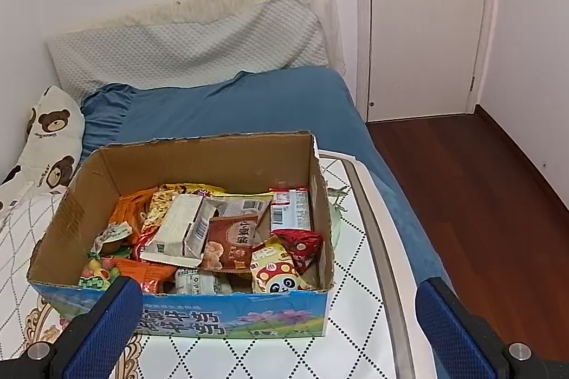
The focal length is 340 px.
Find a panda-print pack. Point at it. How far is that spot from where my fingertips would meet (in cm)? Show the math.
Where the fingertips would meet: at (278, 273), depth ~ 12.9 cm
Panda-print pack: at (277, 274), depth ~ 35.5 cm
Ahead = object depth - fingertip depth = 35.5 - 12.9 = 22.6 cm
Right of the fingertips ~ 0.0 cm
Down from the fingertips ~ 6.5 cm
Straight-line distance = sqrt(ahead**2 + right**2 + down**2) = sqrt(22.6**2 + 0.0**2 + 6.5**2) = 23.5 cm
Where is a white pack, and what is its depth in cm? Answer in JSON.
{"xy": [177, 227], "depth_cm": 38.0}
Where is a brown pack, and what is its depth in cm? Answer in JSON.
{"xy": [228, 244], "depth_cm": 37.2}
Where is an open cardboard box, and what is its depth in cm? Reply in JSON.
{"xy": [75, 217], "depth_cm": 39.4}
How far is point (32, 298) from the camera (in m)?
0.379
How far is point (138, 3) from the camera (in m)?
1.371
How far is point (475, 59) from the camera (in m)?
1.738
